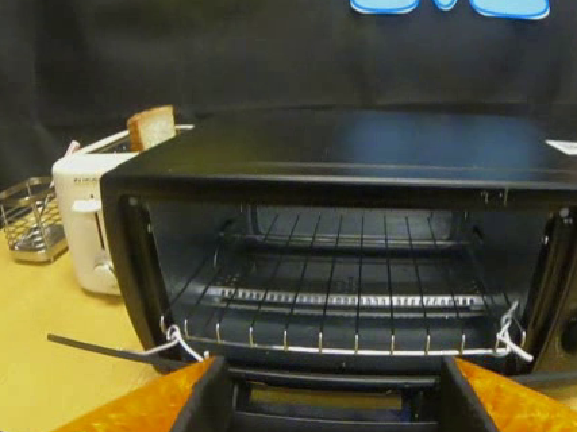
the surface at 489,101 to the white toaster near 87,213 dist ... 63.5 cm
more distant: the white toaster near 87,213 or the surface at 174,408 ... the white toaster near 87,213
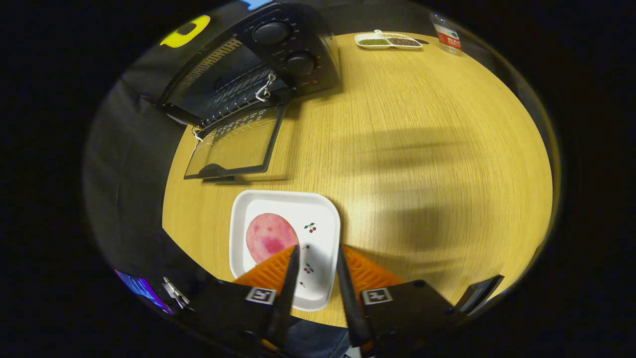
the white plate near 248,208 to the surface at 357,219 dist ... 14.3 cm
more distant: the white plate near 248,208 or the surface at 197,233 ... the surface at 197,233
